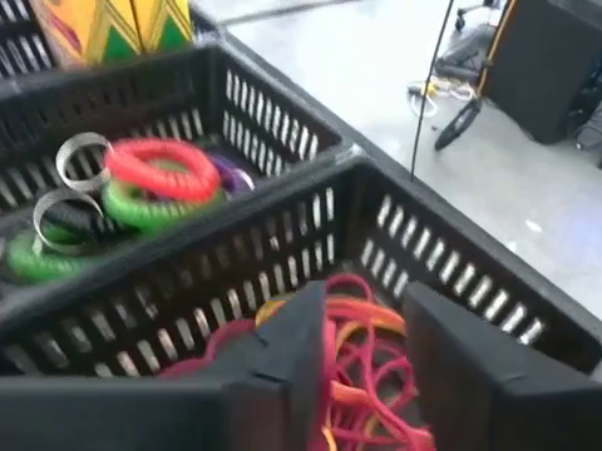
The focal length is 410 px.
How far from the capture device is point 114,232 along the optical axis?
0.180 m

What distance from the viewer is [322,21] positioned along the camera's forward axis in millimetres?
2817

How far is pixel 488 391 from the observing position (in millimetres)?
58

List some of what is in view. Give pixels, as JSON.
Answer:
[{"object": "black mesh tray", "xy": [462, 271]}]

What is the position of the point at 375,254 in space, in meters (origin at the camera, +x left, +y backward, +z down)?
(-0.032, -0.173, 0.013)

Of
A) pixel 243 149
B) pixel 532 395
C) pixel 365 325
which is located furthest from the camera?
pixel 243 149

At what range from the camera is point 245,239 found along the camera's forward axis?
0.146 metres

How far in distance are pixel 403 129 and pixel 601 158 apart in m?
1.029

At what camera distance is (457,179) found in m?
1.763

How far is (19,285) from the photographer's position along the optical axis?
17.5cm

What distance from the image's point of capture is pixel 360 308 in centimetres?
16.3

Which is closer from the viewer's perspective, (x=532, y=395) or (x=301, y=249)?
(x=532, y=395)

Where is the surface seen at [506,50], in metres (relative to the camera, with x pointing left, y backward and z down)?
(-1.045, -1.984, -0.892)

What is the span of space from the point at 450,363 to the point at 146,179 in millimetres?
144

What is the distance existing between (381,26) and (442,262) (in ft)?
10.183

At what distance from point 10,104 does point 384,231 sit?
6.46 inches

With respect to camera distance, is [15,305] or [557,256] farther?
[557,256]

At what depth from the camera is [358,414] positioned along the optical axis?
0.452 feet
